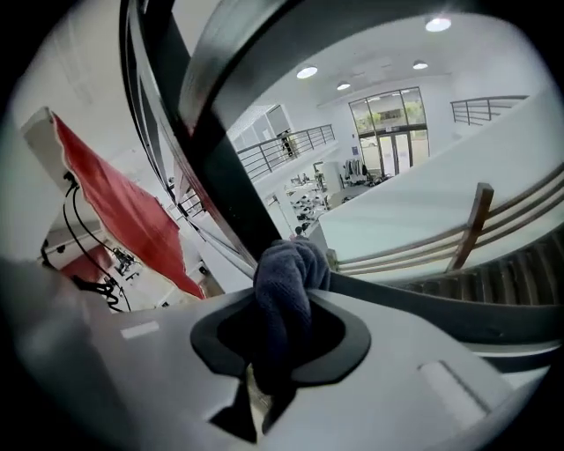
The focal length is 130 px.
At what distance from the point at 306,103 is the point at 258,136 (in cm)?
257.1

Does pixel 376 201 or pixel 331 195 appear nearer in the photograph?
pixel 376 201

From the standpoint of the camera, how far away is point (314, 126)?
17.057 feet

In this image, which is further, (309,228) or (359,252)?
(309,228)

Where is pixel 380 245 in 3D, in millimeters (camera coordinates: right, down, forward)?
(1382, 330, 1677)

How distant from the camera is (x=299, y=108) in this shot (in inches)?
171.60

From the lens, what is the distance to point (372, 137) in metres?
5.20

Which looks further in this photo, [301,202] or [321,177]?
[321,177]

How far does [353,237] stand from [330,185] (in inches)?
260.16

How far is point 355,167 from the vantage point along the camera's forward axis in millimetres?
6271

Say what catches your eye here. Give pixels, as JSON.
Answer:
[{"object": "black railing post", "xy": [217, 167]}, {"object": "cloth", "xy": [286, 286]}]

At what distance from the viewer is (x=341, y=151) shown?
6389mm

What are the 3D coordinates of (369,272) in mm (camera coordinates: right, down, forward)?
(1565, 926, 2134)

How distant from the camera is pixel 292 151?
15.304ft

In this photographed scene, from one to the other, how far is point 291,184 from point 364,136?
614.6cm

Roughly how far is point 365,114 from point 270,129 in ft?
15.09

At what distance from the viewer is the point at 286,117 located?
161.32 inches

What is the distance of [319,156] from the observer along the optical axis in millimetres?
4893
